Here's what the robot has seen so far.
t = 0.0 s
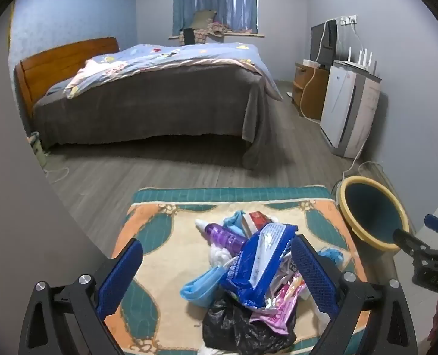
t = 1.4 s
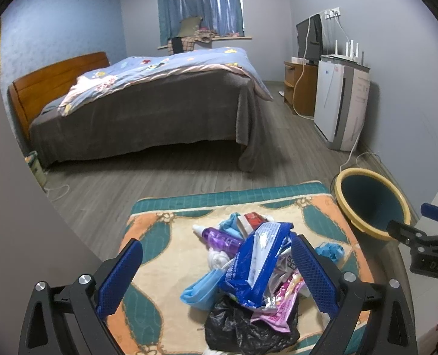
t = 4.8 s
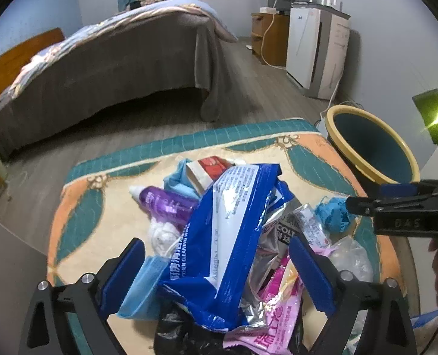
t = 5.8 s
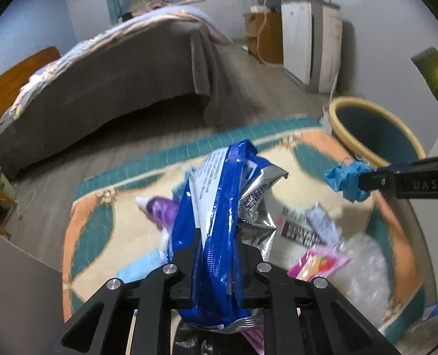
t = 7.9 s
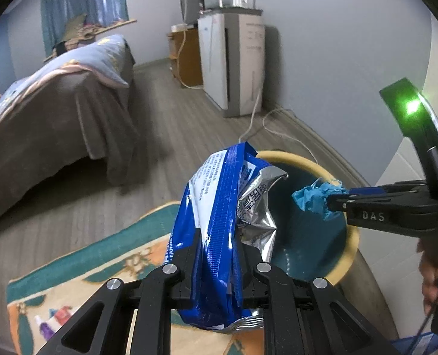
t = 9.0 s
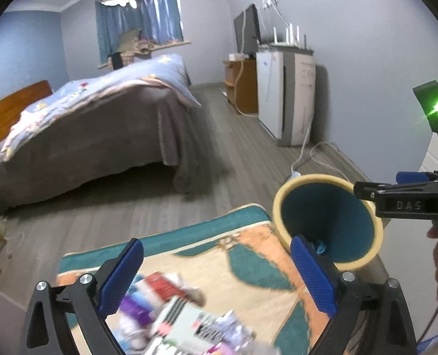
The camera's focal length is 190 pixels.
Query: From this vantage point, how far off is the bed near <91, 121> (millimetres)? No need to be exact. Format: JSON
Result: {"result_mm": 646}
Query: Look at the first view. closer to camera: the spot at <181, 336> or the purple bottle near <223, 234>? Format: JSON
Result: {"result": "spot at <181, 336>"}
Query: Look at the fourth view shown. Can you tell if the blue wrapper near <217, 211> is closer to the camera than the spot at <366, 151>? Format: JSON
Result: {"result": true}
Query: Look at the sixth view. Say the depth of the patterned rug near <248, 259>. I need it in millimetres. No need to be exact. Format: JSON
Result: {"result_mm": 302}
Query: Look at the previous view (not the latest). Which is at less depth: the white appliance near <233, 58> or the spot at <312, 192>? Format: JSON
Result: {"result": "spot at <312, 192>"}
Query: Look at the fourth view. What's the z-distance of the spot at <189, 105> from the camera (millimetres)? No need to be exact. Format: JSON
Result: {"result_mm": 940}
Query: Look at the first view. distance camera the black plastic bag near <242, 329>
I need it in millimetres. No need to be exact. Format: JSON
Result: {"result_mm": 192}
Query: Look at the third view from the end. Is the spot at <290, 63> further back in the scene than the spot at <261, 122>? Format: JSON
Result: {"result": true}
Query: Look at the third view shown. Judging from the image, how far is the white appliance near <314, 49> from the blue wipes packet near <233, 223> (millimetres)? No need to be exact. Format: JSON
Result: {"result_mm": 1069}
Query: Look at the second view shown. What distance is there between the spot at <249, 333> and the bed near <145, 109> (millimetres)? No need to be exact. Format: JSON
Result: {"result_mm": 980}
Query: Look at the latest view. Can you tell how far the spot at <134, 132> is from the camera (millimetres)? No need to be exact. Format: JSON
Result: {"result_mm": 689}
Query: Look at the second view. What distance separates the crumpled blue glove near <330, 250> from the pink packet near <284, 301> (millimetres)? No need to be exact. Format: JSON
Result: {"result_mm": 133}
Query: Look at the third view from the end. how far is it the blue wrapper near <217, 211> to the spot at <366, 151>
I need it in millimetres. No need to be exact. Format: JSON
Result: {"result_mm": 271}
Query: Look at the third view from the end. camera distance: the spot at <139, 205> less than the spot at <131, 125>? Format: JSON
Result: {"result": true}
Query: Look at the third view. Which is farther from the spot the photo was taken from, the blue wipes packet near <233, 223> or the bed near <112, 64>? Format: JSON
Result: {"result": "bed"}
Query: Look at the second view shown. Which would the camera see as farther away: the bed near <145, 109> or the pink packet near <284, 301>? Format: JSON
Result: {"result": "bed"}
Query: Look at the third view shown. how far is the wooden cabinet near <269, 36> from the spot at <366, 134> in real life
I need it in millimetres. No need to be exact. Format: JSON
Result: {"result_mm": 1302}
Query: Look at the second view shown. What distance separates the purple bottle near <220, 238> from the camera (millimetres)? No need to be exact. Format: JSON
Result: {"result_mm": 325}
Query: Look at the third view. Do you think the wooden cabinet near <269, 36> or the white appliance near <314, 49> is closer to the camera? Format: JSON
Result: {"result": "white appliance"}
